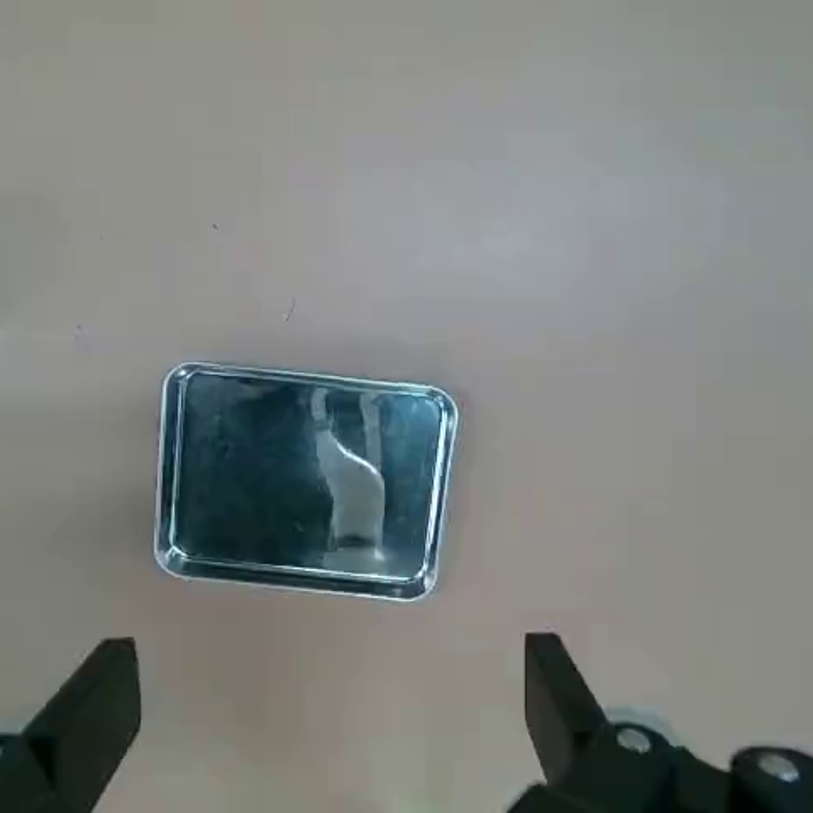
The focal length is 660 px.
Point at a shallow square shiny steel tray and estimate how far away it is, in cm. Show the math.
Location: (300, 481)
Endpoints: (160, 466), (446, 495)
Apparent span = sqrt((446 - 160)^2 + (495 - 466)^2) = 287 px
Physical span: about 26.9 cm
Depth = focal length * physical span / apparent span = 660 * 26.9 / 287 = 61.9 cm
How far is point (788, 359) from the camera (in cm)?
59.1
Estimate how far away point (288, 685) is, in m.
0.65
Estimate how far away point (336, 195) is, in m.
0.57
